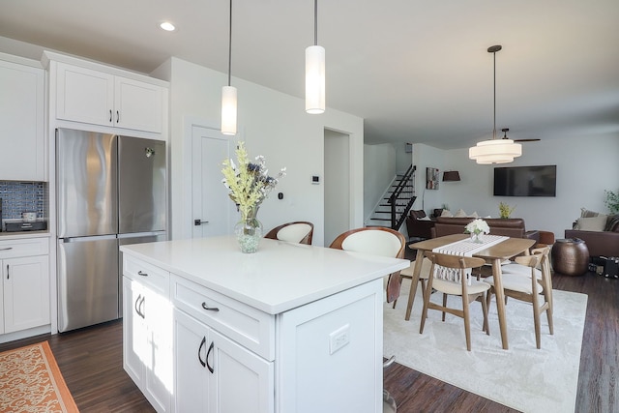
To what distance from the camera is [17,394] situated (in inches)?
75.8

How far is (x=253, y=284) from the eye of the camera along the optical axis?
1168 millimetres

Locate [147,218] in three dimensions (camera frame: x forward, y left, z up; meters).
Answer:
(3.17, 1.60, -0.11)

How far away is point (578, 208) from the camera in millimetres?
8039

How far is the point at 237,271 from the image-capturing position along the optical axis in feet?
4.55

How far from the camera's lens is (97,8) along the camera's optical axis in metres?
2.45

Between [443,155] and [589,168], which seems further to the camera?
[443,155]

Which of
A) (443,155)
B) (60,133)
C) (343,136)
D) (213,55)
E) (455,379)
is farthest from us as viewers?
(443,155)

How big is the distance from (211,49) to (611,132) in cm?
918

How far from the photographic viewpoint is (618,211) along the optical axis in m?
7.29

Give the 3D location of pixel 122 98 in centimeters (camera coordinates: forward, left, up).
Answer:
(309, 181, 105)

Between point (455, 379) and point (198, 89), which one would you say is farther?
point (198, 89)

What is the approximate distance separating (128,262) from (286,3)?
2.13 meters

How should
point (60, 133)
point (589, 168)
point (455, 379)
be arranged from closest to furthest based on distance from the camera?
point (455, 379) → point (60, 133) → point (589, 168)

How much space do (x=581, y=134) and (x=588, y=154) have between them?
1.75 ft

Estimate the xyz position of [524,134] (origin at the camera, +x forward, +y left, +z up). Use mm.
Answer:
(7637, -5142, 1710)

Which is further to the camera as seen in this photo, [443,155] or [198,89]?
[443,155]

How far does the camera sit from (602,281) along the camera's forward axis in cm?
452

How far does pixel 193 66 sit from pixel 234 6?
126 cm

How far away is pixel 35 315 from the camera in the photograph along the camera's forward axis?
8.95 ft

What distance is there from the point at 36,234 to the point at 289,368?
2.83 metres

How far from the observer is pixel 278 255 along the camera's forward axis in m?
1.78

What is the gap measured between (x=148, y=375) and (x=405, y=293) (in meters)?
3.02
